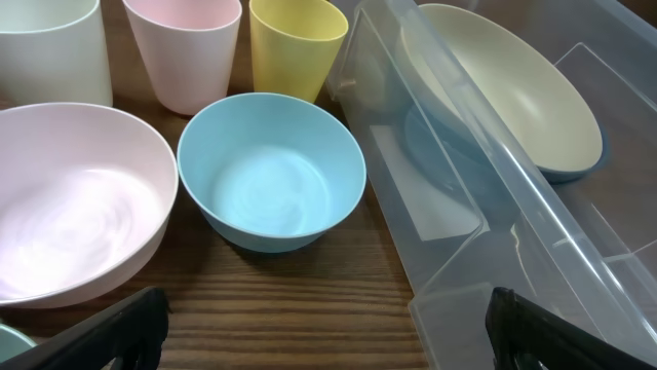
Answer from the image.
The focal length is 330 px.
### How far is the spot at column 496, row 60 from where the picture was taken? [mm]
369 mm

### Tell me: the spot at column 20, row 82 or the spot at column 127, row 37, which is nearer the camera?
the spot at column 20, row 82

### the depth at the spot at column 174, row 112? [mm]
274 mm

